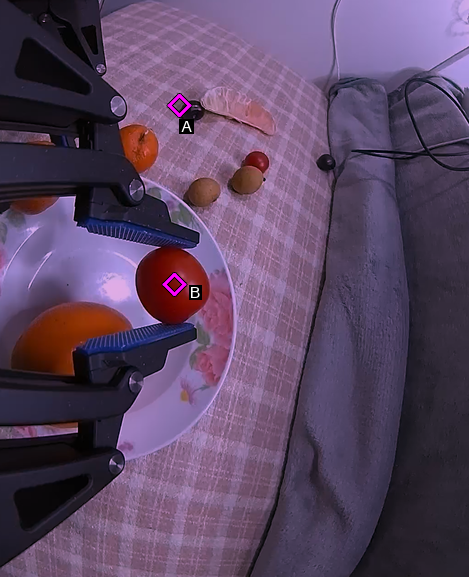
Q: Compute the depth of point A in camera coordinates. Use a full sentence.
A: In camera coordinates, point A has a depth of 24.6 centimeters.
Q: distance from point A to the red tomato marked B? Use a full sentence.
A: A string stretched from point A to the red tomato marked B would measure 23.4 centimeters.
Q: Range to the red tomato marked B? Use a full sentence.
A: The red tomato marked B appears at a camera distance of 11.2 centimeters.
